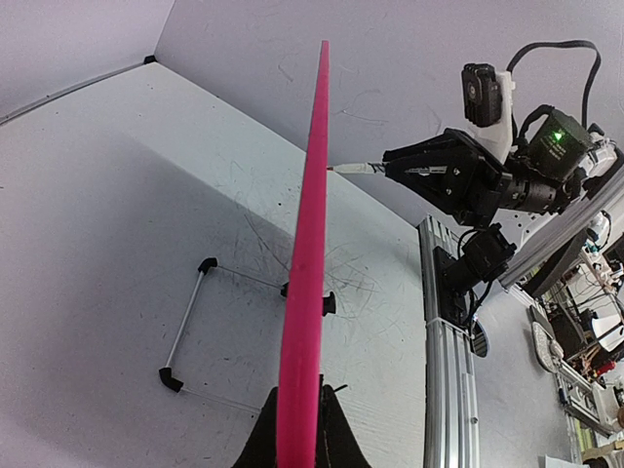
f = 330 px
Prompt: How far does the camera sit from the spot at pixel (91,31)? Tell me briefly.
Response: The spot at pixel (91,31) sits about 41.9 cm away.

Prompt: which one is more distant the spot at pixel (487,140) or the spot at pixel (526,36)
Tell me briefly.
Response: The farther one is the spot at pixel (526,36).

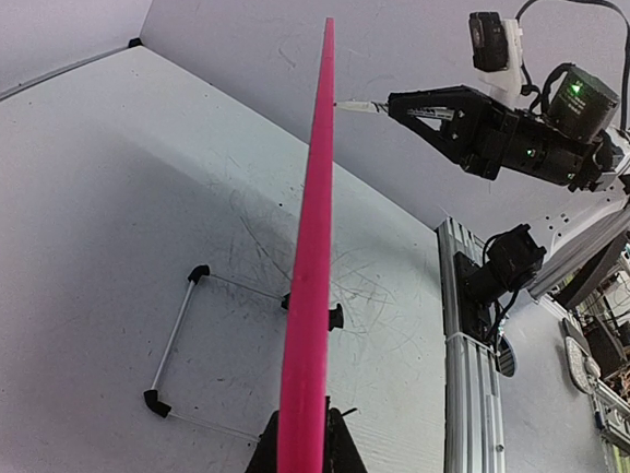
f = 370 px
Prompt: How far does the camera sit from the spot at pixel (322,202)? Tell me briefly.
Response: The spot at pixel (322,202) sits about 8.3 cm away.

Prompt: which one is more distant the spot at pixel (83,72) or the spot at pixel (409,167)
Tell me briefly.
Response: The farther one is the spot at pixel (409,167).

